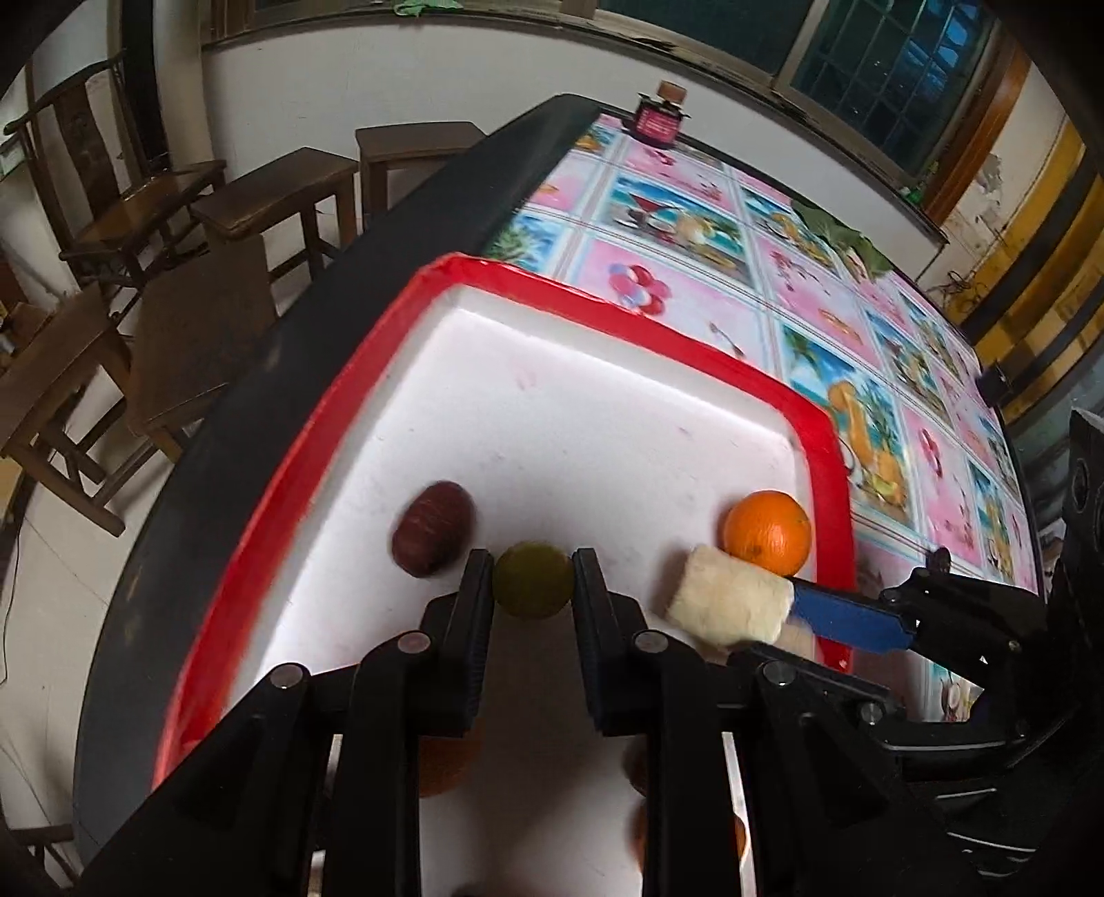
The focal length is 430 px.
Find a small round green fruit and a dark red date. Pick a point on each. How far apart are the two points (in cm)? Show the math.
Small round green fruit: pixel (533, 580), depth ≈ 11.2 cm
Dark red date: pixel (433, 528), depth ≈ 13.1 cm
Difference in the image plane ≈ 3.3 cm
Depth difference = 13.1 - 11.2 = 1.9 cm
Distance = √(difference in the image plane² + depth difference²) = √(3.3² + 1.9²) = 3.8 cm
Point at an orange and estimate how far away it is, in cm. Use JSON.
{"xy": [766, 532], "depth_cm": 13.1}
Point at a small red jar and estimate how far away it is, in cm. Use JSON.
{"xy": [659, 121], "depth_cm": 37.7}
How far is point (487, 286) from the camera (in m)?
0.179
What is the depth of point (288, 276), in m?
1.094
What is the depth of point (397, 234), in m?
0.217
